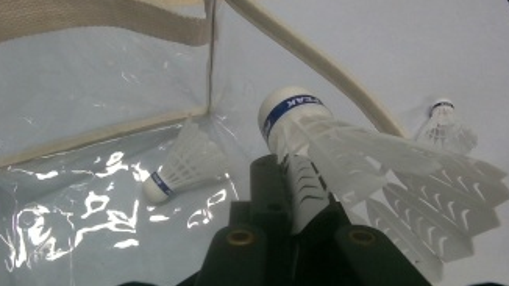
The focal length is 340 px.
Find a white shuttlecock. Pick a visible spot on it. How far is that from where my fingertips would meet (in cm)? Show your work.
Where the fingertips would meet: at (277, 184), depth ≈ 11.4 cm
White shuttlecock: at (195, 160), depth ≈ 29.4 cm
Ahead = object depth - fingertip depth = 29.4 - 11.4 = 18.0 cm
Right of the fingertips ≈ -5.5 cm
Down from the fingertips ≈ -1.0 cm
Straight-line distance = √(ahead² + right² + down²) = √(18.0² + (-5.5)² + (-1.0)²) = 18.8 cm
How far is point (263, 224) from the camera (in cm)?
8.0
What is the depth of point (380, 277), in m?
0.06
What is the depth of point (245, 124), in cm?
36.6
